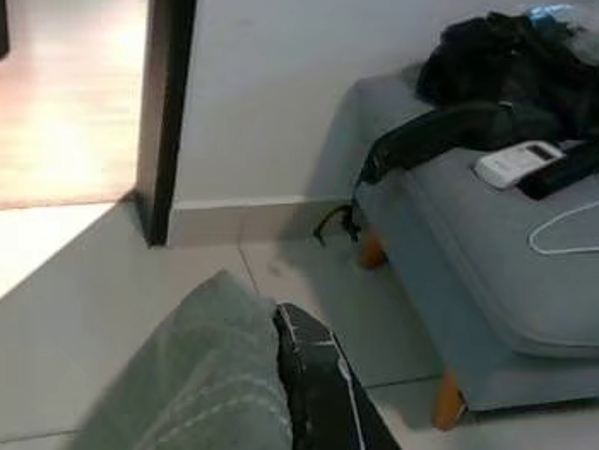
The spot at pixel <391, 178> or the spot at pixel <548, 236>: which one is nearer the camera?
the spot at pixel <548, 236>
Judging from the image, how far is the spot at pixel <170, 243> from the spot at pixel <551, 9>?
~69.9 cm
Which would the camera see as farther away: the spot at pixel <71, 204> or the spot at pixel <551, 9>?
the spot at pixel <71, 204>
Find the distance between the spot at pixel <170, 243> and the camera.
~123.4 cm
